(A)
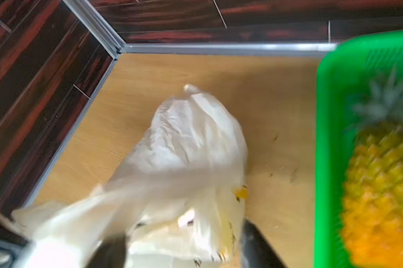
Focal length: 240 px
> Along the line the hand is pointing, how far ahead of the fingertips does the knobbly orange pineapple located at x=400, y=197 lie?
Approximately 0.123 m
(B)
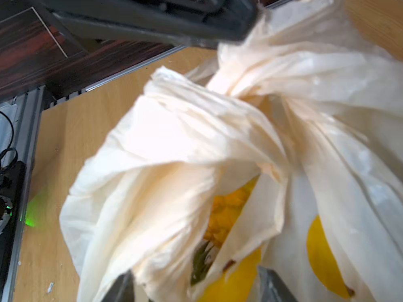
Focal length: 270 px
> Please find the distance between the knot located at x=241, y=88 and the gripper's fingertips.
Approximately 0.066 m
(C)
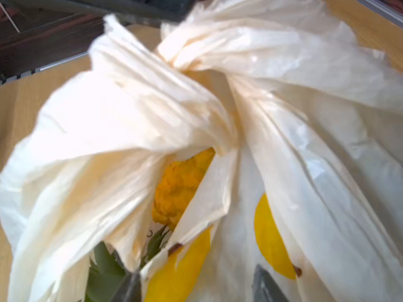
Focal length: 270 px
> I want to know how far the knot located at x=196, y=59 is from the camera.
Approximately 0.100 m
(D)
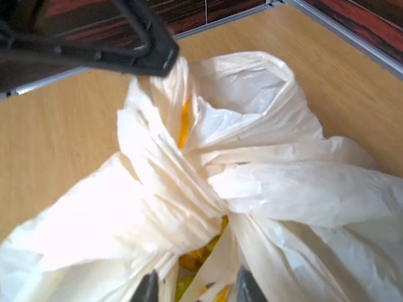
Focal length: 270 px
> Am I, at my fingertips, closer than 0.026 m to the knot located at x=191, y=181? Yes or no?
No
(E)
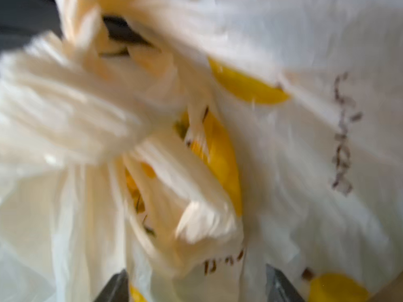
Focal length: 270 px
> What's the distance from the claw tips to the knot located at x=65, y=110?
Approximately 0.070 m
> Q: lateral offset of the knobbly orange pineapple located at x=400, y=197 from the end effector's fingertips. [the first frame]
0.230 m to the right
